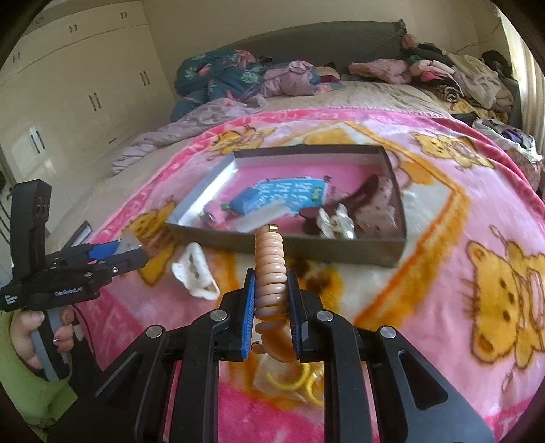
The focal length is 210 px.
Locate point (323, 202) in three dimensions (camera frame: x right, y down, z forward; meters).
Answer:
(0.074, -0.030, 0.284)

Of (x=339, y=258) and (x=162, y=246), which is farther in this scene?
(x=162, y=246)

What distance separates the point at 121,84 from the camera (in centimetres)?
154.7

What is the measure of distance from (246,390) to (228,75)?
1.47 meters

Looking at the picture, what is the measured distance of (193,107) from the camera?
114.1 centimetres

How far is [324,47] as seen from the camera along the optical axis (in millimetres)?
1340

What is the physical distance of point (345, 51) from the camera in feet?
4.24

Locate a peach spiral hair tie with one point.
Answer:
(270, 269)

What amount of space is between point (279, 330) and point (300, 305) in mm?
26

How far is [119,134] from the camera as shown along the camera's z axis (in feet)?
5.77

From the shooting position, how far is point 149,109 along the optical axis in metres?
2.05

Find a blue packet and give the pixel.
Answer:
[282,197]

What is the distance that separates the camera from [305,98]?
96.9 centimetres

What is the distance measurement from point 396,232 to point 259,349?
15.8cm

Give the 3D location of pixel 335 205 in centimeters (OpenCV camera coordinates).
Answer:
(7.7, -2.2, 24.0)

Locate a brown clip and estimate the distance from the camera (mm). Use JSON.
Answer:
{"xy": [368, 190], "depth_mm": 223}

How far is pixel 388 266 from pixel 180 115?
1.41 metres

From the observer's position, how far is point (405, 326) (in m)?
0.14

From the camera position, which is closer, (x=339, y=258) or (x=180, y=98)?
(x=339, y=258)

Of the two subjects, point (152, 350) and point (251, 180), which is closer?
point (152, 350)

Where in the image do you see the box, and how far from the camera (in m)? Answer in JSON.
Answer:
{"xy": [388, 254], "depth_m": 0.180}
